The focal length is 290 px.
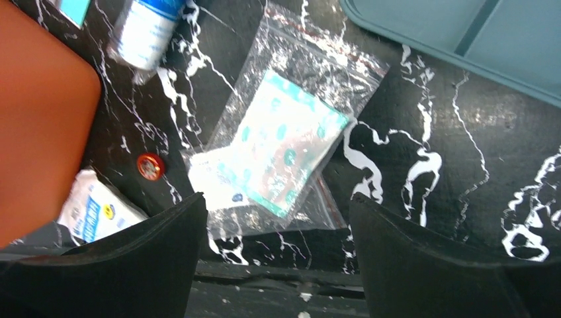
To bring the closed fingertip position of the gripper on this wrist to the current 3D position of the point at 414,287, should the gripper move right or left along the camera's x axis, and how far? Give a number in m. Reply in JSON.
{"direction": "right", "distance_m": 0.038}

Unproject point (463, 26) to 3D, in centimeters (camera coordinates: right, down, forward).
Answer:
(10.3, -7.6, 16.1)

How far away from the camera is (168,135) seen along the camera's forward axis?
25.5cm

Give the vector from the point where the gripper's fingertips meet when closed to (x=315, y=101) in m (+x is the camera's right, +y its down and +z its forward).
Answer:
(0.026, -0.060, 0.047)

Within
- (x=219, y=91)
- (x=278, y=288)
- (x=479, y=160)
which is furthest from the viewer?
(x=278, y=288)

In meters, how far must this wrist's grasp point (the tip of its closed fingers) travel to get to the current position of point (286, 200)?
0.068

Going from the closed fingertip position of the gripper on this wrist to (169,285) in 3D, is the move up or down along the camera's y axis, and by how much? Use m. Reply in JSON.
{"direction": "down", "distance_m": 0.024}

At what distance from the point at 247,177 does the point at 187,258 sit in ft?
0.358

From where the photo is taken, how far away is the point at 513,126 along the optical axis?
0.173m

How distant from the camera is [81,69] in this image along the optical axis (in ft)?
0.784

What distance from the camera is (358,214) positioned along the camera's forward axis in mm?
132

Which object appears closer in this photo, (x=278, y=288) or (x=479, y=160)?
(x=479, y=160)

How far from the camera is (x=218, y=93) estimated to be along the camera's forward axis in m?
0.225

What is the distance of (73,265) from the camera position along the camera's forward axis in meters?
0.055

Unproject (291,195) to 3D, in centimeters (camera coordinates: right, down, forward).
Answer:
(0.8, 2.5, 21.4)

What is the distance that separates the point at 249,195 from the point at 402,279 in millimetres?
156

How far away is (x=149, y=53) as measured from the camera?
8.02 inches

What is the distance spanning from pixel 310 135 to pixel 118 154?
0.200 metres

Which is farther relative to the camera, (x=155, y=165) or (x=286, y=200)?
(x=155, y=165)

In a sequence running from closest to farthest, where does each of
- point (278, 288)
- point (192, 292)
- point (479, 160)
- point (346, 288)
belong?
1. point (479, 160)
2. point (346, 288)
3. point (278, 288)
4. point (192, 292)

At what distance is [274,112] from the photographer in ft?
0.679

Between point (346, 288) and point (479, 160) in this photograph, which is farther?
point (346, 288)

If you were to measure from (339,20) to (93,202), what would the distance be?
282mm

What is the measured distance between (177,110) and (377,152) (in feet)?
0.541

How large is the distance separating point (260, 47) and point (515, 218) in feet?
0.690

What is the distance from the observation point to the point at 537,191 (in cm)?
18.2

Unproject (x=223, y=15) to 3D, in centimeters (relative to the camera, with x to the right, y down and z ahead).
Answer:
(-4.0, -10.3, 20.1)
